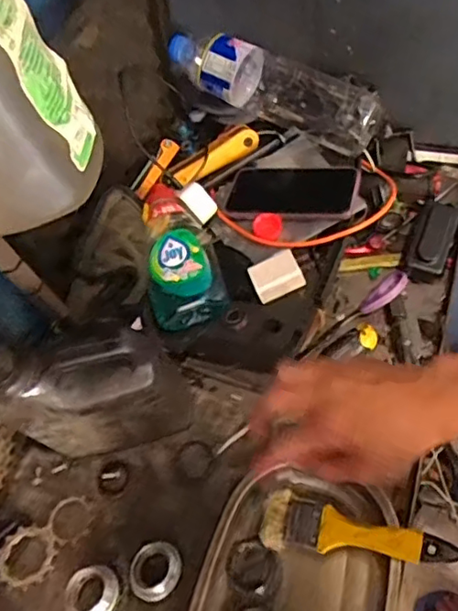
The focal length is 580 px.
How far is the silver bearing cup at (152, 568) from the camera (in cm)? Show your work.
Edges: (155, 541), (155, 604)
Physical span ~ 5.4 cm
Span in pixels = 604 - 541 = 63 px
Distance = focal length * physical span / span in pixels = 580 * 5.4 / 63 = 49.7 cm
